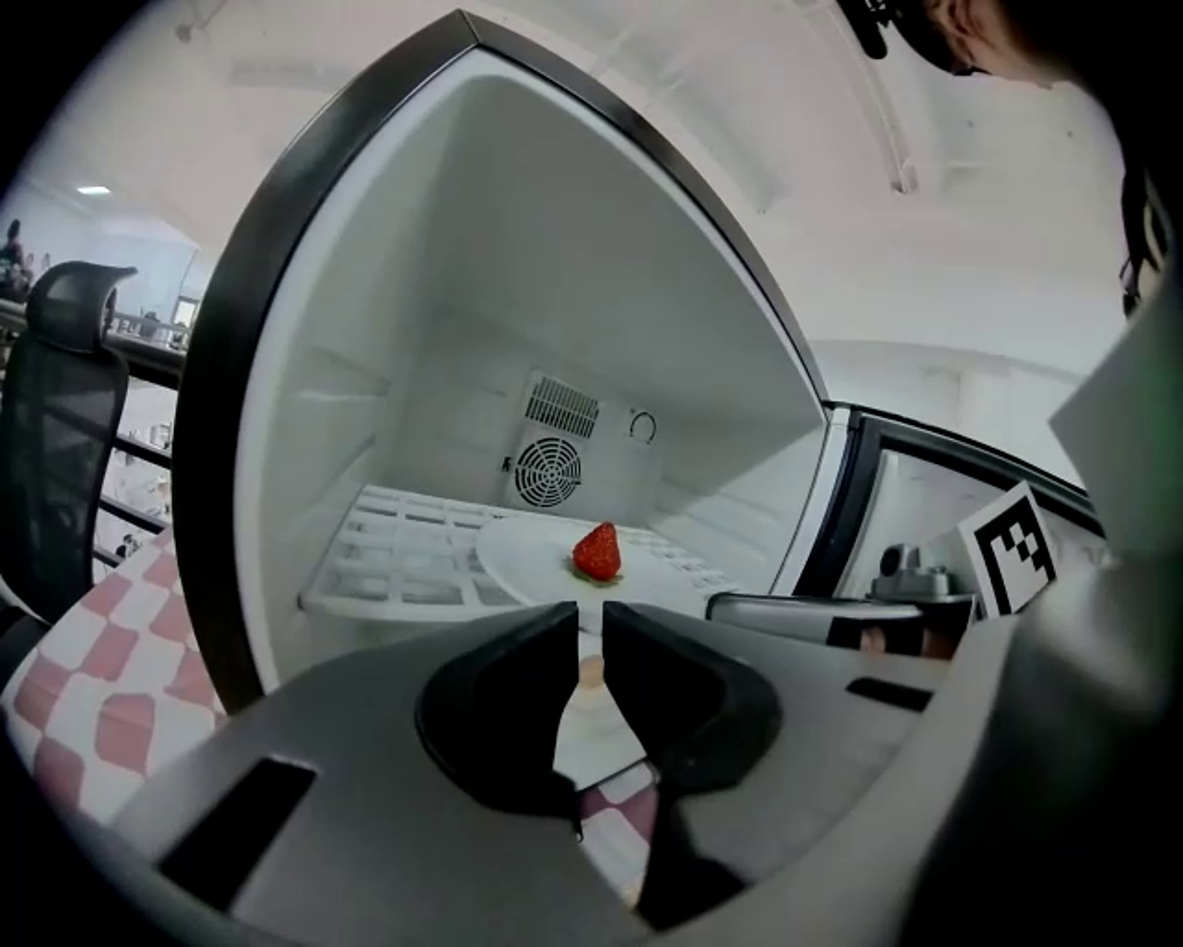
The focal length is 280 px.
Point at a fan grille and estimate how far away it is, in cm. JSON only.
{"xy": [548, 465], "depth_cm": 30.2}
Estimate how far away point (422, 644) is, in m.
0.063
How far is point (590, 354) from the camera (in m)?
0.275
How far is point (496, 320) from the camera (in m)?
0.239
